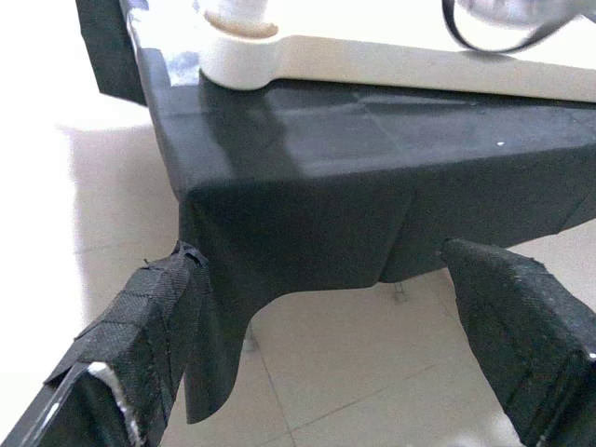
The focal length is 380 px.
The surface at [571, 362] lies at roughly 0.06 m from the camera.
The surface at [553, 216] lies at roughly 0.40 m from the camera.
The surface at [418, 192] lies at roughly 0.28 m from the camera.
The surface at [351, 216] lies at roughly 0.27 m from the camera.
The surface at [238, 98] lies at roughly 0.26 m from the camera.
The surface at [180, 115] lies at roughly 0.24 m from the camera.
